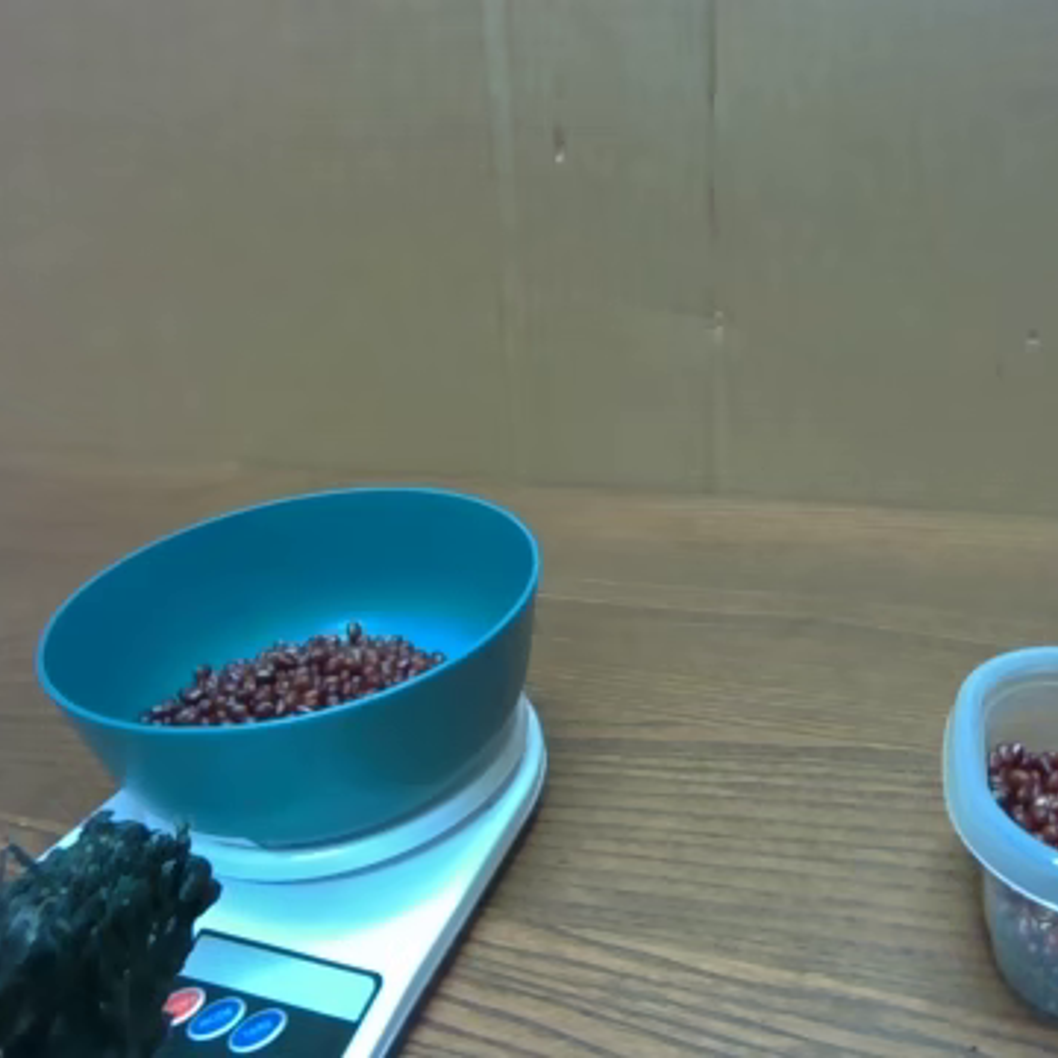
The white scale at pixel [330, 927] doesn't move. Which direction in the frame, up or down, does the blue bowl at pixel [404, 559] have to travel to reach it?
down
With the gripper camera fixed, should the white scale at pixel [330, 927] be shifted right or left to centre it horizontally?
right
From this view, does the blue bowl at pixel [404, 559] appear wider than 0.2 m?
no
